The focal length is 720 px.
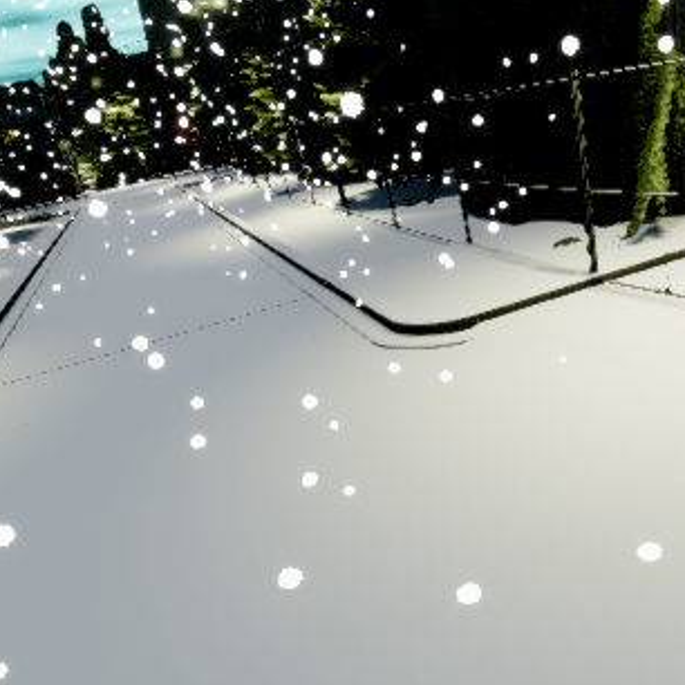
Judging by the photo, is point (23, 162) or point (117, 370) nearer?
point (117, 370)

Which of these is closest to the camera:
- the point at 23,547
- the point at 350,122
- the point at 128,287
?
the point at 23,547

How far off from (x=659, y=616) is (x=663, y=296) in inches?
267

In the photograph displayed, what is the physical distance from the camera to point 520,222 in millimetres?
17490

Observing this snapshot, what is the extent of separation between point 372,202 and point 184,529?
2146 cm

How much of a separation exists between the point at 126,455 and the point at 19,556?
2.14m

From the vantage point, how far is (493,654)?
448 centimetres

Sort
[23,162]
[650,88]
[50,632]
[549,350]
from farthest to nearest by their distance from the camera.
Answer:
[23,162], [650,88], [549,350], [50,632]

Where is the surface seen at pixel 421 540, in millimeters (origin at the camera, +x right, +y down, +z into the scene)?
(694, 1720, 5990)

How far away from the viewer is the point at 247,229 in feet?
86.5

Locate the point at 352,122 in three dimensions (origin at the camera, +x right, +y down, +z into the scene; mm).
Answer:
(577, -7535, 26671)

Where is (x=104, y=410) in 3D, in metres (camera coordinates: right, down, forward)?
(-3.57, 1.13, 11.72)

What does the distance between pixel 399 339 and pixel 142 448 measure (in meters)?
4.09

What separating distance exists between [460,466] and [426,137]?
20569 mm

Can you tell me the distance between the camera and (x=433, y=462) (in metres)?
7.31

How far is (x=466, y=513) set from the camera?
20.4ft

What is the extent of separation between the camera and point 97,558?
23.8 ft

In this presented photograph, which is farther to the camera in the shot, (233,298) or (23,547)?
(233,298)

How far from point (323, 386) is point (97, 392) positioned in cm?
445

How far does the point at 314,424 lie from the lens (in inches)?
359

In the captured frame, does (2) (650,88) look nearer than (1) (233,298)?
Yes

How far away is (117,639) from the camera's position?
19.2 feet

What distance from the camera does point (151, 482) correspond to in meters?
8.67
